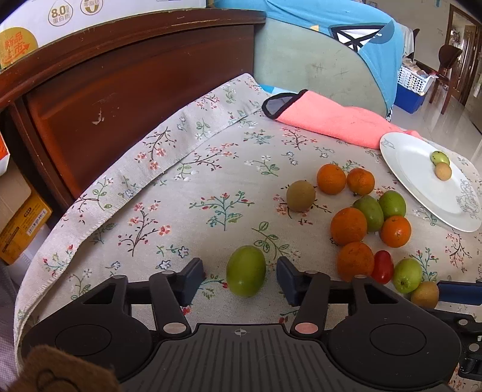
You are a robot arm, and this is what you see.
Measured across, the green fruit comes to 2.7 centimeters.
